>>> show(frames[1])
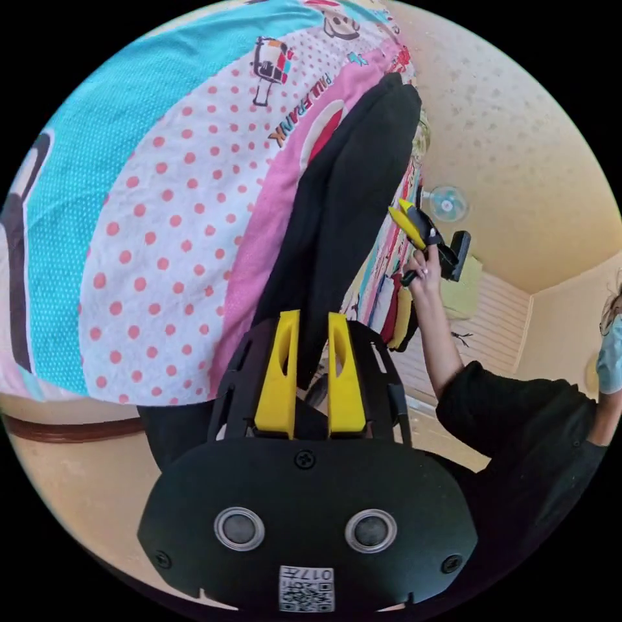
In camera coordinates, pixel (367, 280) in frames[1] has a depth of 52.6cm.
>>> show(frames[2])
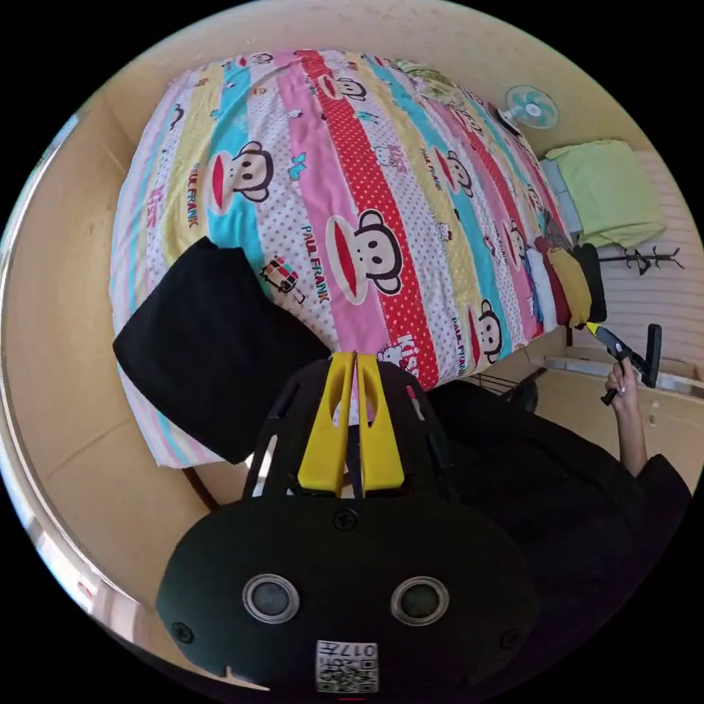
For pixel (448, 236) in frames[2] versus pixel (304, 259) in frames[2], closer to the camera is pixel (304, 259) in frames[2].
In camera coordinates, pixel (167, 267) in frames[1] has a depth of 9.9cm.
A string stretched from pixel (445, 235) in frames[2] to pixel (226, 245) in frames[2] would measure 53.2cm.
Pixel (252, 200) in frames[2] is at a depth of 32.2cm.
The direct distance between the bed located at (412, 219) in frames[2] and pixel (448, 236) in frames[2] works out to 12.3cm.
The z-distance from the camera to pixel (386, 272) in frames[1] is 77.3cm.
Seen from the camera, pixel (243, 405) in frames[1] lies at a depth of 6.7cm.
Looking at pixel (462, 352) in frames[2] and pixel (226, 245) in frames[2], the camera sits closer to pixel (226, 245) in frames[2].
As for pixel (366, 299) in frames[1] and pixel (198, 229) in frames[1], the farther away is pixel (366, 299) in frames[1].
